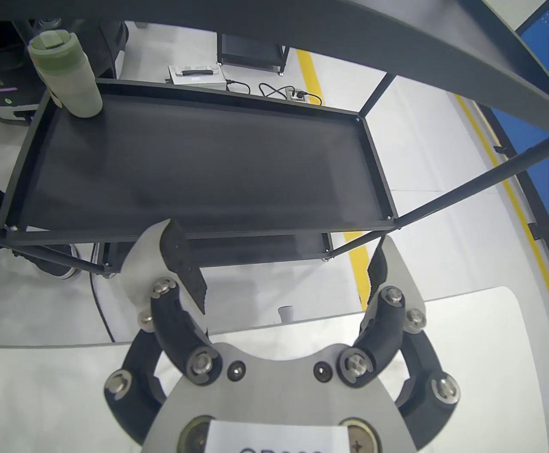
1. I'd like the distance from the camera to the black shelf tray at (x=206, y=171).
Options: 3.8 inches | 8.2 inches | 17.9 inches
17.9 inches
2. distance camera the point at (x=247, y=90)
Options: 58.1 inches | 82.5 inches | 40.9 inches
40.9 inches
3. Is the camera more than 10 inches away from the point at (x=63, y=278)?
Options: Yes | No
Yes
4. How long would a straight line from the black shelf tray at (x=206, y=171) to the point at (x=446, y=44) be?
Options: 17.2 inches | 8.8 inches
17.2 inches
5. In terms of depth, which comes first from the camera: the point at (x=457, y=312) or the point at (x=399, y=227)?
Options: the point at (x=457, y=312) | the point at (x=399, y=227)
the point at (x=457, y=312)
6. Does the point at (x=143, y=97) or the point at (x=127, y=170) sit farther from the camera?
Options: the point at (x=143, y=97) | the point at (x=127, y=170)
the point at (x=143, y=97)
